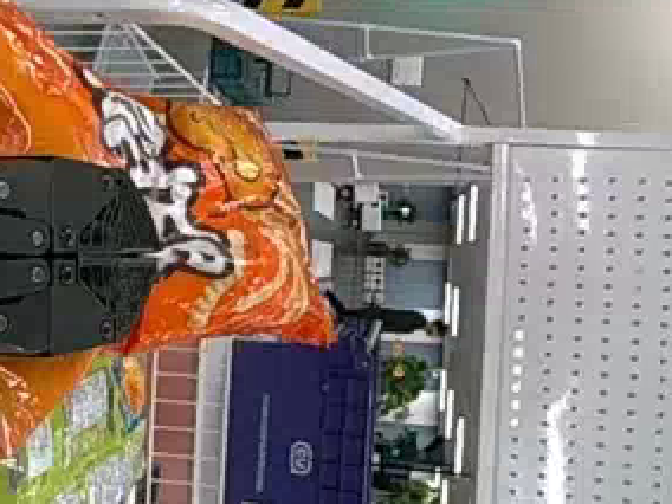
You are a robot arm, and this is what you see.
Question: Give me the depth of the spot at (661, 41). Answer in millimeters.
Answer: The spot at (661, 41) sits about 1982 millimeters away.

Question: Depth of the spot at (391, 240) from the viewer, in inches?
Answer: Roughly 329.7 inches.

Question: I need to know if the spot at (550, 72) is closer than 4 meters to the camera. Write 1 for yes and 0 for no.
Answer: 1

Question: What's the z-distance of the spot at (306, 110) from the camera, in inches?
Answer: Roughly 100.6 inches.

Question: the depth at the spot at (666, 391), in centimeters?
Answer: I'd say 45.9 centimeters.

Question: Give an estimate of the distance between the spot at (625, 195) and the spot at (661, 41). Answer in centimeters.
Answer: roughly 196.3 centimeters

